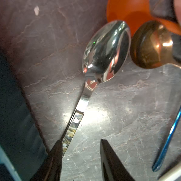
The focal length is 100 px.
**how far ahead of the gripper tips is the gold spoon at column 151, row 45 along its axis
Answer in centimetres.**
4.2

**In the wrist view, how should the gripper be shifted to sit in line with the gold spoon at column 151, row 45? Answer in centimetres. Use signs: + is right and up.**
(+6.6, +7.9)

